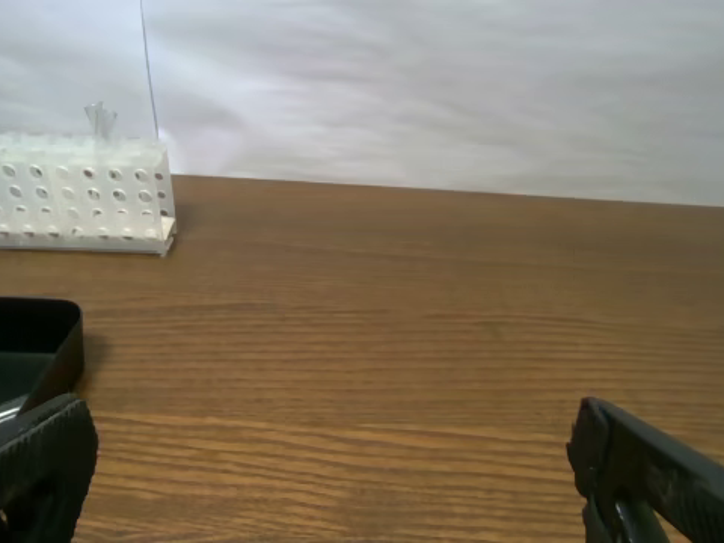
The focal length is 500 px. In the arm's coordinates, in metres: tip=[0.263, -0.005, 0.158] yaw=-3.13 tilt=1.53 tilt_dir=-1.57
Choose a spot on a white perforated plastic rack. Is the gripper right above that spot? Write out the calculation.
White perforated plastic rack: pixel (50, 190)
Where the gripper would land: below the picture
Gap right in the picture ≈ -0.248 m
Gap up in the picture ≈ 0.339 m
Picture right, in the arm's axes = (cos(yaw), sin(yaw)) = (cos(-3.13), sin(-3.13)) = (-1.000, -0.012)
Picture up, in the arm's axes = (-sin(yaw), cos(yaw)) = (0.012, -1.000)
Move = gap right × picture right + gap up × picture up = -0.248 × (-1.000, -0.012) + 0.339 × (0.012, -1.000) = (0.252, -0.336) m
Goal = tip + move = (0.263, -0.005) + (0.252, -0.336) = (0.515, -0.341) m
Length of the move = √(0.252² + (-0.336)²) = 0.420 m
Lined up (within 0.02 m)? 0.420 ≥ 0.02, so no
